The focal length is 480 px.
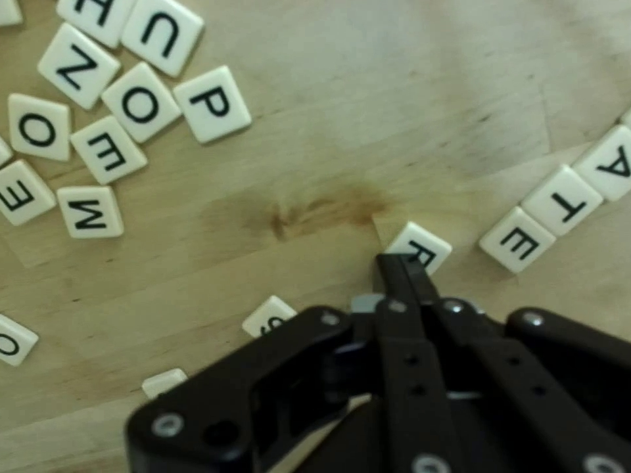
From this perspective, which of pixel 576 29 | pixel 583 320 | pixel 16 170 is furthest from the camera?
pixel 583 320

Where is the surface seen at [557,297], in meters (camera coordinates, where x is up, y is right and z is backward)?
(-0.022, 0.089, -0.179)

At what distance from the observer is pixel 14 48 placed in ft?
0.479

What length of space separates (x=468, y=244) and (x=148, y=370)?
139 millimetres

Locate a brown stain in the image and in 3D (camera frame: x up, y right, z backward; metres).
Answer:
(336, 207), at (0.010, 0.007, -0.166)

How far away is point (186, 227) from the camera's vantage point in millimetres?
172

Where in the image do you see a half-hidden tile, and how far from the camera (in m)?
[264, 315], 0.184 m

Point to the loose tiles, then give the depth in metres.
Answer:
[136,106], 0.148 metres

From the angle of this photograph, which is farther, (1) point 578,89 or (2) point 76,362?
(2) point 76,362

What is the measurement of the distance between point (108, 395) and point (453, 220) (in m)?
0.163

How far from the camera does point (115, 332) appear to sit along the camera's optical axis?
194 millimetres

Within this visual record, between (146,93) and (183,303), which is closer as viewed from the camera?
(146,93)

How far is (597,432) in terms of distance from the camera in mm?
76

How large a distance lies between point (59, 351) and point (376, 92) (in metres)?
0.164

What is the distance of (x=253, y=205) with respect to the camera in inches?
6.57

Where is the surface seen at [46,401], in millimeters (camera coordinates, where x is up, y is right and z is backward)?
(-74, -120, -213)

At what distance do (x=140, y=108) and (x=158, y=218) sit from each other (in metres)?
0.040

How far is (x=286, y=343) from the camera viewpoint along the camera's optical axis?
0.110 meters

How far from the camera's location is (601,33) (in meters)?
0.139

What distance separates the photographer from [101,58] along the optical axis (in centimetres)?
14.3
